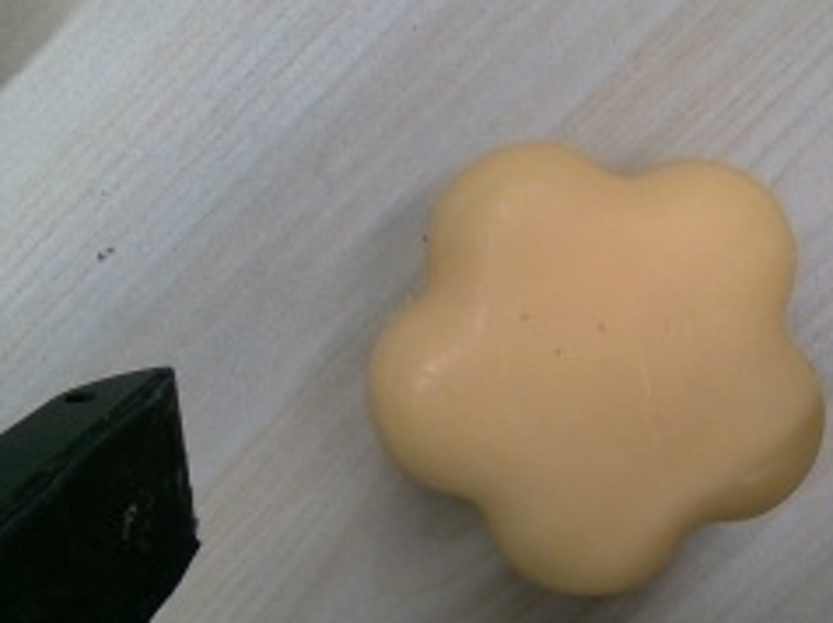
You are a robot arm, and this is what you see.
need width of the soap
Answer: It's about 6.1 cm across.
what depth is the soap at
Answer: I'd estimate 9.9 cm.
